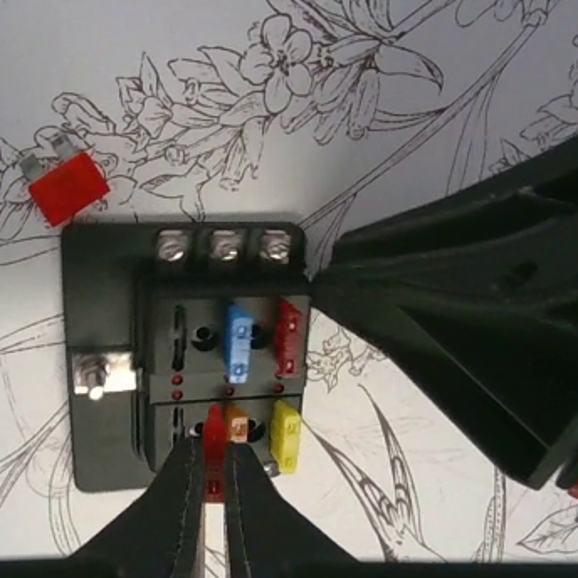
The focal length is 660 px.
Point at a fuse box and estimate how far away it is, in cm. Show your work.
Pixel: (183, 315)
Opposite edges: (67, 358), (304, 346)
Apparent size = sqrt((304 - 67)^2 + (358 - 346)^2) = 237 px
Physical size ≈ 6.9 cm
Depth = focal length * physical size / apparent size = 660 * 6.9 / 237 = 19.2 cm
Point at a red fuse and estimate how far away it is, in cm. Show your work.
Pixel: (64, 189)
Opposite edges: (32, 197), (91, 159)
Apparent size = sqrt((91 - 32)^2 + (197 - 159)^2) = 70 px
Physical size ≈ 1.9 cm
Depth = focal length * physical size / apparent size = 660 * 1.9 / 70 = 17.9 cm
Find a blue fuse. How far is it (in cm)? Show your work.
Pixel: (241, 323)
Opposite edges: (235, 382), (240, 308)
Apparent size = sqrt((240 - 235)^2 + (382 - 308)^2) = 74 px
Physical size ≈ 2.1 cm
Depth = focal length * physical size / apparent size = 660 * 2.1 / 74 = 18.7 cm
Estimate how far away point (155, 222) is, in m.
0.186
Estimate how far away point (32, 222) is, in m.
0.179
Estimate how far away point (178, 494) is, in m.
0.106
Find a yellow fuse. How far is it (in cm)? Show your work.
Pixel: (284, 430)
Opposite edges: (285, 402), (285, 472)
Apparent size = 472 - 402 = 70 px
Physical size ≈ 2.2 cm
Depth = focal length * physical size / apparent size = 660 * 2.2 / 70 = 20.7 cm
